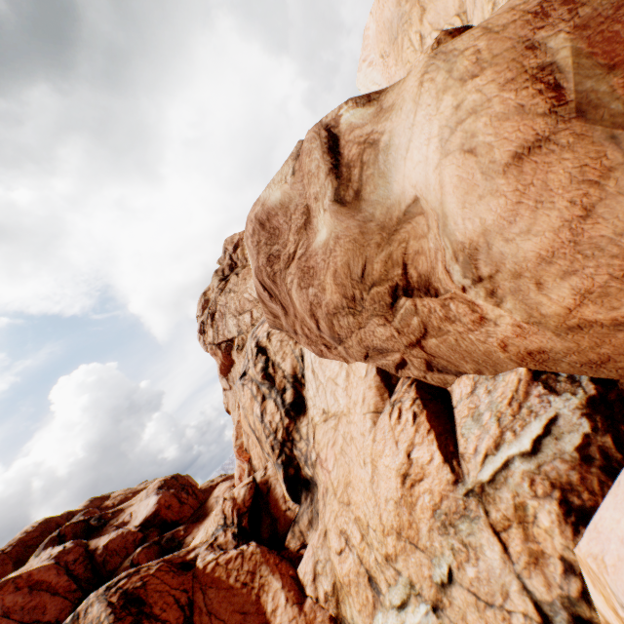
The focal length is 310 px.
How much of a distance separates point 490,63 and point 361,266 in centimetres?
467

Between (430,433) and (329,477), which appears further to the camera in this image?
(329,477)

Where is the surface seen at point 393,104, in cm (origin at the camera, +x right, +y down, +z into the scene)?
(190, -484, 729)

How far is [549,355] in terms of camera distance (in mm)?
6043

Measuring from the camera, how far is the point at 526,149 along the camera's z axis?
15.7 feet

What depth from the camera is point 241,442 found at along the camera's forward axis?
27.7 m

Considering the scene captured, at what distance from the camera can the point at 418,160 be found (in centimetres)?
645

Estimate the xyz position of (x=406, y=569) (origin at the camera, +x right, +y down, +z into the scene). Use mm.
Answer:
(2129, 5834, 7059)

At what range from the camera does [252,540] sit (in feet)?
39.9

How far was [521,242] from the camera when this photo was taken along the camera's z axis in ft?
17.2

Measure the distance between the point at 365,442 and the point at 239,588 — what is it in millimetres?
6599

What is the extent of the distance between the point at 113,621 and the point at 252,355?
10610mm

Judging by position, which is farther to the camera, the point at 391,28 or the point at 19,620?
the point at 19,620

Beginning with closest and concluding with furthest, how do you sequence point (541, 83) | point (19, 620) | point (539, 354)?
point (541, 83)
point (539, 354)
point (19, 620)

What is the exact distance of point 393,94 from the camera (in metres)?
7.38

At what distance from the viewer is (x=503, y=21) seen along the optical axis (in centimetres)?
514

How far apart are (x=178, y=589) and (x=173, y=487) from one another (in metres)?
51.5

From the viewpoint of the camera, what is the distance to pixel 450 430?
7.44 meters

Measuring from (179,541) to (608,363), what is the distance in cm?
5113

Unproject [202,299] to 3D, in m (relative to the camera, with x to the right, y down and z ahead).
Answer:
(-13.72, -1.52, 39.03)

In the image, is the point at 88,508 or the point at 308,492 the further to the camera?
the point at 88,508

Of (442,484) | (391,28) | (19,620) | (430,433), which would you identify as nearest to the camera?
(442,484)

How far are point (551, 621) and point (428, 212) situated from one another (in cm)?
756
